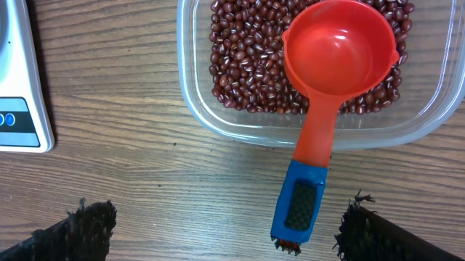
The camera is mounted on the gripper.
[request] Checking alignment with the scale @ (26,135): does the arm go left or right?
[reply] Left.
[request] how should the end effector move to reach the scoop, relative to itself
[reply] Right: 7.4 cm, then up: 5.1 cm, then forward: 9.3 cm.
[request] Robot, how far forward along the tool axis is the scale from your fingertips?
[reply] About 15.1 cm.
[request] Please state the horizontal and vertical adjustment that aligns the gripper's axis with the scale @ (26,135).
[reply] Left: 22.0 cm, then down: 3.8 cm.
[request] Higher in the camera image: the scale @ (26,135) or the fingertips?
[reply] The scale @ (26,135).
